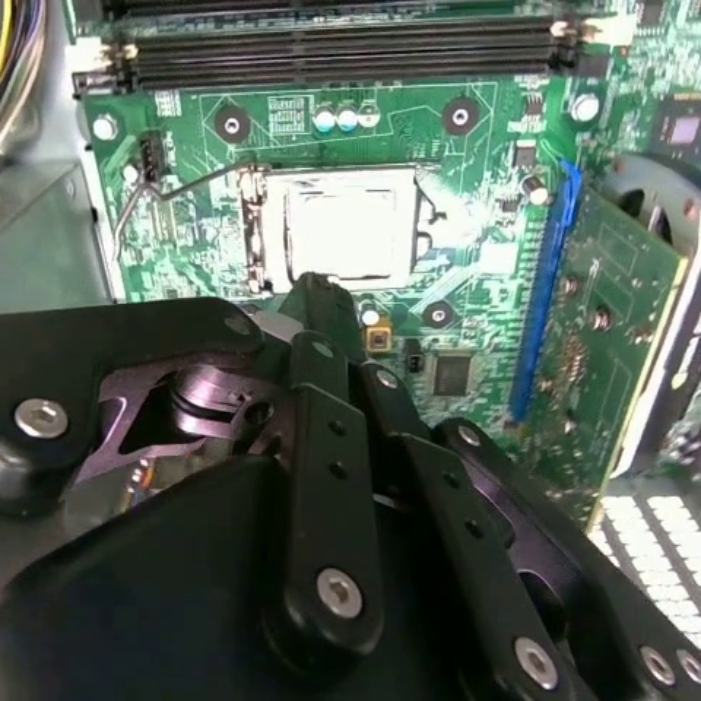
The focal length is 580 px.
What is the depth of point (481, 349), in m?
0.236
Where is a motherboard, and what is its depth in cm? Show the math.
Pixel: (415, 161)
Opposite edges: (108, 260), (684, 260)
Size in the image = 684 - 108 = 576 px
True size ≈ 18.6 cm
Depth = focal length * true size / size in the image = 580 * 18.6 / 576 = 18.7 cm
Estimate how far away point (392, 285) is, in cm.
21.6
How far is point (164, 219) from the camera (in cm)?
21.4
